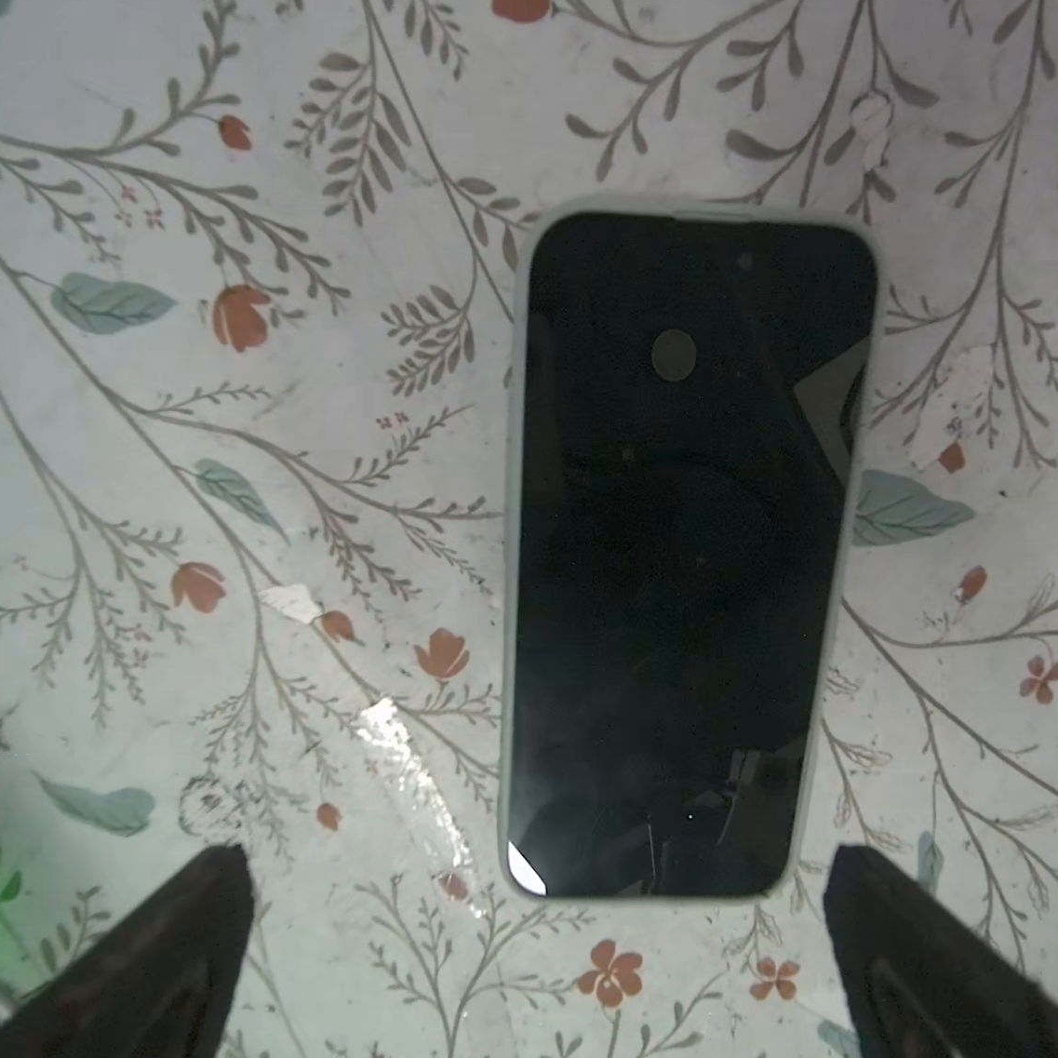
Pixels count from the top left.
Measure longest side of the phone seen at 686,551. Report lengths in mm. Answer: 154 millimeters
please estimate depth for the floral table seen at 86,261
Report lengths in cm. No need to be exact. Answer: 13 centimeters
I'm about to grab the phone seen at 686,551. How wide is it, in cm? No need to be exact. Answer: 8 centimeters
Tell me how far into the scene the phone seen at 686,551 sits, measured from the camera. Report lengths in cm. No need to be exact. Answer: 14 centimeters
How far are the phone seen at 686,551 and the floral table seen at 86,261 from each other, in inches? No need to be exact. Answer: 5 inches
